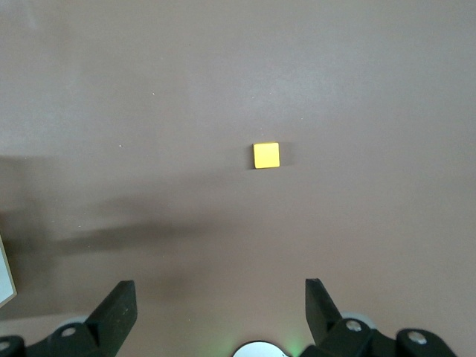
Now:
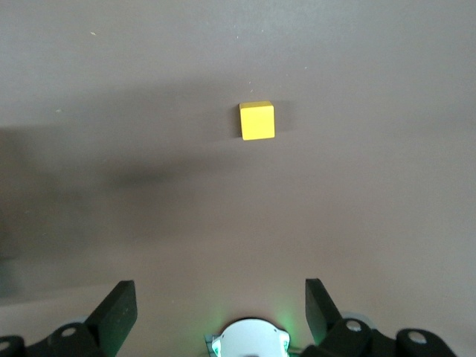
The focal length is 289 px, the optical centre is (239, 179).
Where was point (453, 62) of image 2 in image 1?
[409, 117]
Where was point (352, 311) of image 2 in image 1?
hidden
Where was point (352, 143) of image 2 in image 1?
[341, 175]
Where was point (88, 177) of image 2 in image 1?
[132, 198]
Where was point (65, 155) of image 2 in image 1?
[118, 179]
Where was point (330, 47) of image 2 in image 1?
[319, 105]
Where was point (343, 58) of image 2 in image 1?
[329, 112]
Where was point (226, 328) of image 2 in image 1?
[236, 352]
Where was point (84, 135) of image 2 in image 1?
[135, 164]
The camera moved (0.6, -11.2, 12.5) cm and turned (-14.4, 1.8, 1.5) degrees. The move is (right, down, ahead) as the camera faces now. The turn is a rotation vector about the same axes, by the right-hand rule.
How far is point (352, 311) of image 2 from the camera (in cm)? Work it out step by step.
In image 1: hidden, so can't triangulate
Depth by eye ~ 68.5 cm
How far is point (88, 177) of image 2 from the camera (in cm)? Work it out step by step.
In image 1: (132, 198)
Lens distortion: small
Without the rotation = (132, 198) rotated by (14.4, -1.8, -1.5) degrees = (119, 128)
Parallax in y = 128 - 177 = -49 px
Pixels from centre = 128 - 179 = -51 px
Depth = (focal length * move down - pixels from centre * move ahead) / parallax = (289 * (-11.2) - (-51) * 12.5) / (-49) = (-3236.8 - (-637.5)) / (-49) = -2599.3 / (-49) = 53.0 cm
